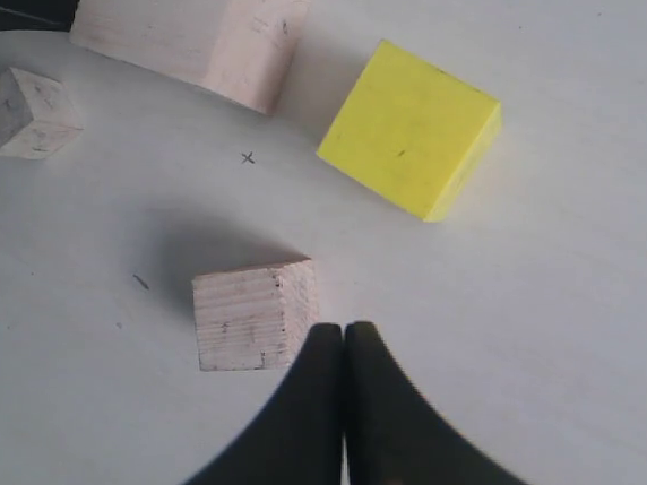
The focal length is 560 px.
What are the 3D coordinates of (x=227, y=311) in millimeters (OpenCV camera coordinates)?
(-48, 35, 287)

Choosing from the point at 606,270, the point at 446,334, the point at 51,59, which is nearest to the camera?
the point at 606,270

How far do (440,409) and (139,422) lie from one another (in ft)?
0.627

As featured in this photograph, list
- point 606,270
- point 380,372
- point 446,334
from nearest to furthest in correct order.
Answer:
point 380,372
point 606,270
point 446,334

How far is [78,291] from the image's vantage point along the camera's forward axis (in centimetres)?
38.0

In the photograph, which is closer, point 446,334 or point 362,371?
point 362,371

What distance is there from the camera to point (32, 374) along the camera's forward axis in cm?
39.4

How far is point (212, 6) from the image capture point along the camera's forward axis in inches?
9.78

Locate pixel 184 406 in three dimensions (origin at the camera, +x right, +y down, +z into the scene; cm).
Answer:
(-8.5, 10.1, 35.5)

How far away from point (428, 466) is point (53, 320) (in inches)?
14.74

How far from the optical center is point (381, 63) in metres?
0.246

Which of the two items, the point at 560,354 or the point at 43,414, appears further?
the point at 43,414

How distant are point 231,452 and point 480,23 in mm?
275

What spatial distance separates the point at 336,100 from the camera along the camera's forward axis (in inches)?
12.44

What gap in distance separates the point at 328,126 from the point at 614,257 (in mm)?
164

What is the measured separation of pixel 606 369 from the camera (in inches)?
10.80

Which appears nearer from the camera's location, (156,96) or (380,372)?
(380,372)

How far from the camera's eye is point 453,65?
294 millimetres

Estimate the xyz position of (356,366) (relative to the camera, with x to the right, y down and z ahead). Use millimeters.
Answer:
(6, 21, 96)

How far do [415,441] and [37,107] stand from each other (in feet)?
1.130

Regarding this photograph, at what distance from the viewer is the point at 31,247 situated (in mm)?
392

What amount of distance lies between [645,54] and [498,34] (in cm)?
7.0

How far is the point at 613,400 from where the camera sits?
274 millimetres
